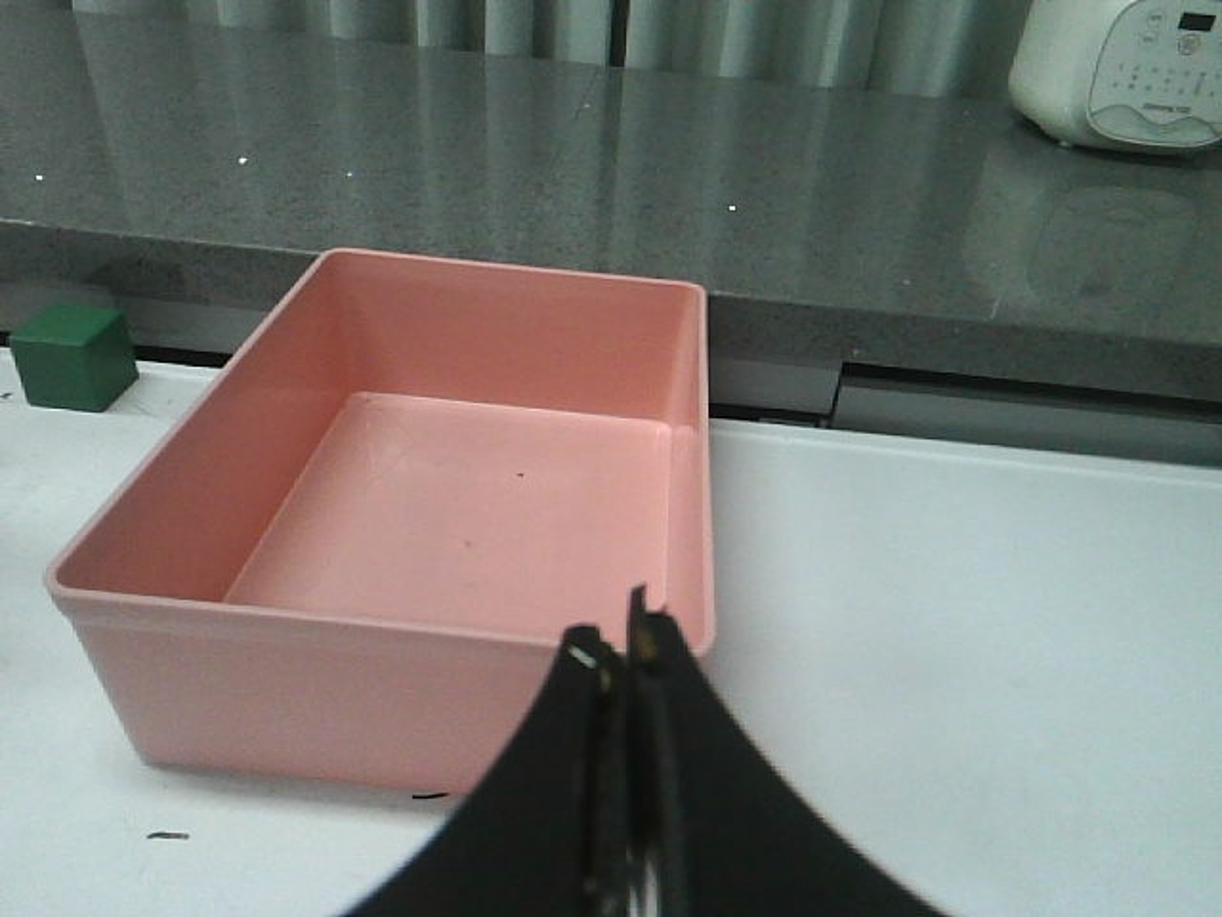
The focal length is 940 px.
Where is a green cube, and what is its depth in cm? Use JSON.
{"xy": [73, 358], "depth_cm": 57.8}
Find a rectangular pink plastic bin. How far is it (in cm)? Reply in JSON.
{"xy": [443, 459], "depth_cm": 57.6}
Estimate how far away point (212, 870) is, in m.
0.356
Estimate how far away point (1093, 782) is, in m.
0.416
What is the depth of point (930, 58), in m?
1.117
